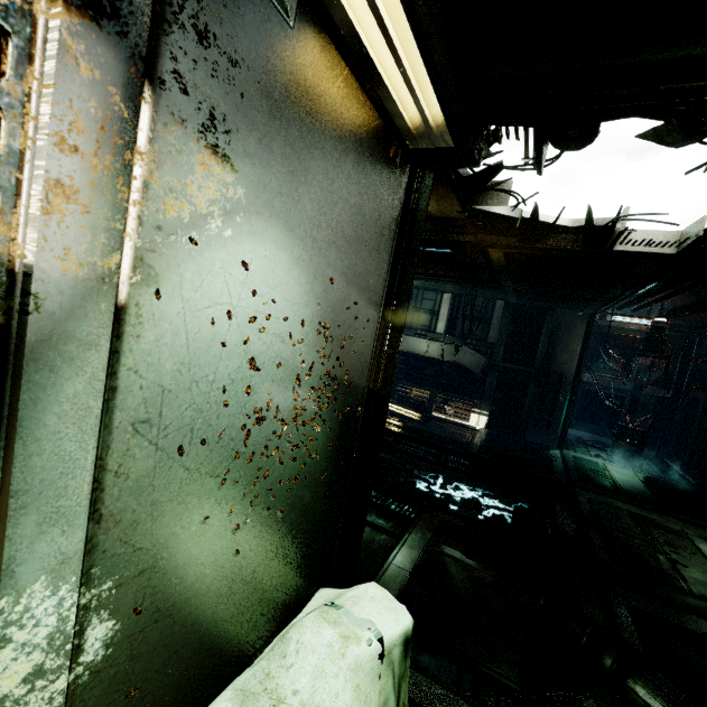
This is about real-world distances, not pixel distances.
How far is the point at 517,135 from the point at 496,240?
2.59 m

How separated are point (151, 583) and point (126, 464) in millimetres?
441

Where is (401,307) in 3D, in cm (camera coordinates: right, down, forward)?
(34, -33, 255)

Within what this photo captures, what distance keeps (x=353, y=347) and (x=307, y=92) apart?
1.17 metres

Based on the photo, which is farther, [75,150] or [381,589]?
[381,589]

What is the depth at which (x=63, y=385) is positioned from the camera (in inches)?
29.8

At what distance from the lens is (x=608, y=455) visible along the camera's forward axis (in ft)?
38.3

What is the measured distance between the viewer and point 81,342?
77cm

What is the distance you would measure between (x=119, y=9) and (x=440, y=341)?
12.7 m

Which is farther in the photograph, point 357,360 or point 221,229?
point 357,360

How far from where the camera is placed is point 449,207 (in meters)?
4.33

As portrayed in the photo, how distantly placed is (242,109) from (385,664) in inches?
74.7

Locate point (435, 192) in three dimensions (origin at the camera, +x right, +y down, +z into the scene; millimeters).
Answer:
(902, -1780, 3938)

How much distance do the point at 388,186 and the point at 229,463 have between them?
5.28 feet

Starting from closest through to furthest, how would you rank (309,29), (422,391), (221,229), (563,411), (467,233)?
(221,229)
(309,29)
(467,233)
(563,411)
(422,391)

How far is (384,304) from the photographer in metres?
2.27

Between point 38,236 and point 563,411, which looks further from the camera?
point 563,411

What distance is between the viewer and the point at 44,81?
65 cm

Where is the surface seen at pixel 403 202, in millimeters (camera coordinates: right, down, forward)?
(311, -934, 2203)

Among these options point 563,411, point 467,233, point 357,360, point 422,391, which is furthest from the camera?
point 422,391

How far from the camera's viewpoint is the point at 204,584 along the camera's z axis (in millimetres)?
1319

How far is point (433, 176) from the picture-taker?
8.43ft

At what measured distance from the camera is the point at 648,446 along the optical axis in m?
13.1
